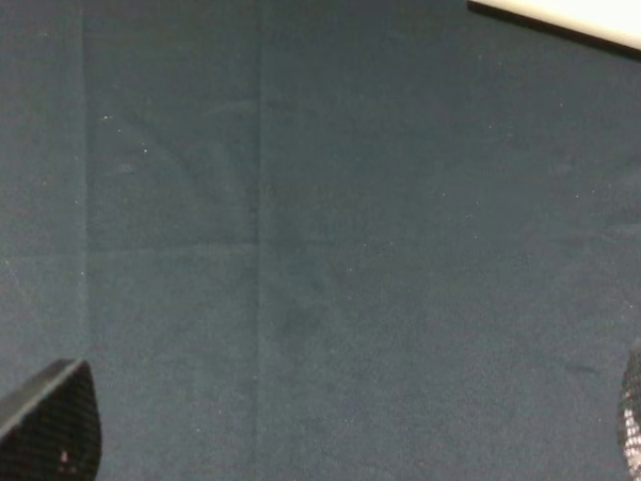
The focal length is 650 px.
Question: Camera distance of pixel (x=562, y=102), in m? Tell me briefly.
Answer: Pixel (x=562, y=102) has a depth from the camera of 0.45 m.

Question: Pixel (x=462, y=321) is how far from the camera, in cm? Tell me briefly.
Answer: Along the camera's viewing axis, pixel (x=462, y=321) is 37 cm out.

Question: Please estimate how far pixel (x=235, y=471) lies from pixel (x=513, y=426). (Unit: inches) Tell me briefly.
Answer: The estimated distance from pixel (x=513, y=426) to pixel (x=235, y=471) is 6 in.

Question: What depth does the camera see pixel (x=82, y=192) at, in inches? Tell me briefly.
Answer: Seen from the camera, pixel (x=82, y=192) lies at a depth of 16 in.

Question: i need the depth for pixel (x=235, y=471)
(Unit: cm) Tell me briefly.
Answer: The camera sees pixel (x=235, y=471) at a depth of 33 cm.

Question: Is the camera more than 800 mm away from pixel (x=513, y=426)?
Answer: No.

